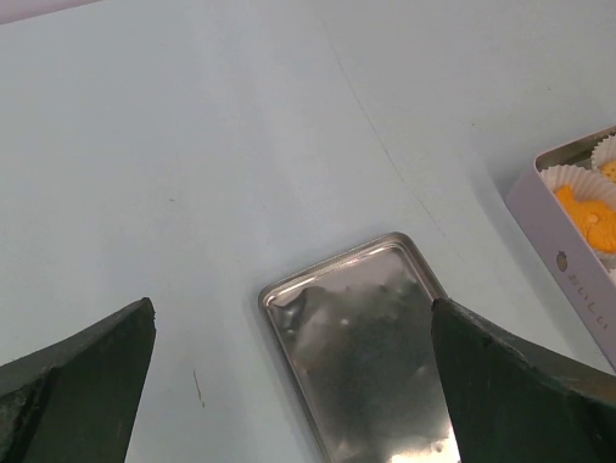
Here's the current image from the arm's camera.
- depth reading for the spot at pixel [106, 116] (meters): 0.401
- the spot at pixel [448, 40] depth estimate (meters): 0.437
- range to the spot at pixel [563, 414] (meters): 0.075
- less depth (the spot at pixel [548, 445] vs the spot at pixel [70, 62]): spot at pixel [548, 445]
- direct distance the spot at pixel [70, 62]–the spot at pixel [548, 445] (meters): 0.467
